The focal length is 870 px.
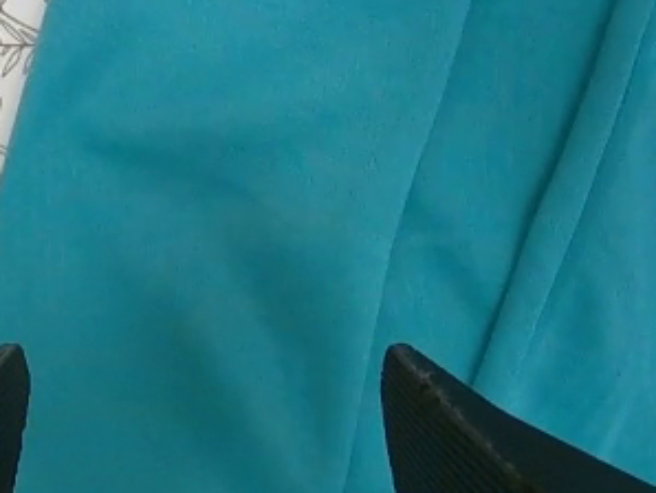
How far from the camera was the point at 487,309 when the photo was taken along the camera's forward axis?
0.235m

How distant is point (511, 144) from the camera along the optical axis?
0.231 meters

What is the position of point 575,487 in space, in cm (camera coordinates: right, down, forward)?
(2.4, 2.4, 9.0)

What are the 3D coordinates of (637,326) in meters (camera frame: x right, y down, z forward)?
(0.078, 0.021, 0.234)

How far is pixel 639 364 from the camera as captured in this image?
0.235 meters

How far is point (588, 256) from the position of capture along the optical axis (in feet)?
0.751

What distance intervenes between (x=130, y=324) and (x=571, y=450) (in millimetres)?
145

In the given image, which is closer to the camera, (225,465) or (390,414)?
(390,414)

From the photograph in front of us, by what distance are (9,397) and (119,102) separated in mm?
107

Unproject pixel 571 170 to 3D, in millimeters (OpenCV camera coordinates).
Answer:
(61, -19, 230)

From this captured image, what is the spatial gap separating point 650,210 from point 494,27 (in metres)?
0.061

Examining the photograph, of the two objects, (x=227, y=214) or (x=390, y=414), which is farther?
(x=227, y=214)

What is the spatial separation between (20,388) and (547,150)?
150 millimetres

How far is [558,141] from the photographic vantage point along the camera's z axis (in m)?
0.234

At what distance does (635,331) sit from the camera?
0.234 m

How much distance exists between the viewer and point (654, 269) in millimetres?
233

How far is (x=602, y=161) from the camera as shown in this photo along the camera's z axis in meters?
0.229

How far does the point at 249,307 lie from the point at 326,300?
20 mm

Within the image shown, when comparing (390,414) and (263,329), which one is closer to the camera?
(390,414)

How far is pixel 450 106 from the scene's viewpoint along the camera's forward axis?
22.8 centimetres

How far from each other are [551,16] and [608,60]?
0.018 m
